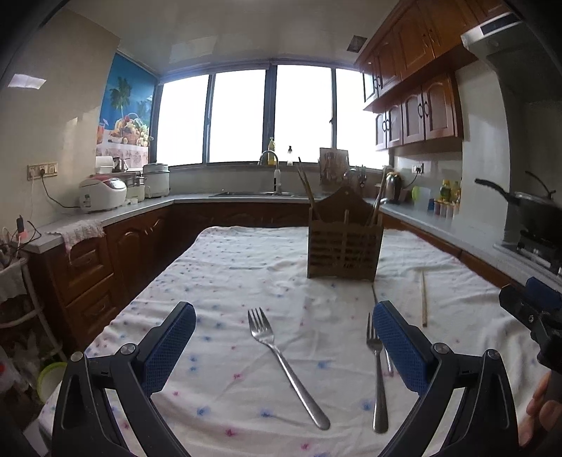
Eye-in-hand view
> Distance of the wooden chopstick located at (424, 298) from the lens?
13.2 in
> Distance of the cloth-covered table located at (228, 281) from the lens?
15.6 in
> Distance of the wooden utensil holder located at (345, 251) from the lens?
16.1 in
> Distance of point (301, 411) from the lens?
6.0 in
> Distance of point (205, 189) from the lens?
79.1 in
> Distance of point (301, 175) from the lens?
17.3 in
